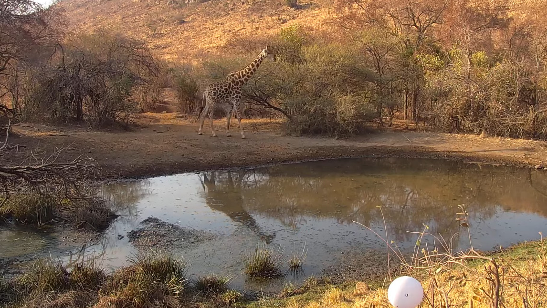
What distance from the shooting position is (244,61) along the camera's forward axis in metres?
16.8

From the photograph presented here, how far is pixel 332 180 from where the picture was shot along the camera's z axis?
1042 centimetres

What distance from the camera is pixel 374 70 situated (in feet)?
54.7

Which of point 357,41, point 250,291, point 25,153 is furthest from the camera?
point 357,41

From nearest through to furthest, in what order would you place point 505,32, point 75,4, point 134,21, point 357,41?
1. point 357,41
2. point 505,32
3. point 134,21
4. point 75,4

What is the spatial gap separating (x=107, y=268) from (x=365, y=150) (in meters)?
8.92

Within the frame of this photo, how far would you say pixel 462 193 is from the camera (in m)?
9.57

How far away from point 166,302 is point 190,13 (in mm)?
49816

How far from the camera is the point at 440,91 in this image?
15000 millimetres

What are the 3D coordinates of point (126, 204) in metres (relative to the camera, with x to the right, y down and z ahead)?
(-2.96, 1.02, 8.50)

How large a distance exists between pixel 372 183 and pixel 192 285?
6052 mm

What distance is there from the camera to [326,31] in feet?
92.7

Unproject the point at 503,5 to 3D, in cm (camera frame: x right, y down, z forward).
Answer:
(1766, -1146, 3223)

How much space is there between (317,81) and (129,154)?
22.8 ft

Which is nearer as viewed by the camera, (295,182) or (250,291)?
(250,291)

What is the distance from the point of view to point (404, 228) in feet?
25.1

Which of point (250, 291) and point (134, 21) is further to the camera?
point (134, 21)

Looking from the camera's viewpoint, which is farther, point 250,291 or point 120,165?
point 120,165

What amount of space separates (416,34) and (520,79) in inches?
185

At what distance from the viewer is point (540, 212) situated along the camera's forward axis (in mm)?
8433

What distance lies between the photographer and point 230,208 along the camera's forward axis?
28.1 feet

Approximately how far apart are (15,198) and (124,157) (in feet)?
12.3

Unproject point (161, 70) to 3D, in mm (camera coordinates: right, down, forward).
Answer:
(-5572, -4171, 20942)
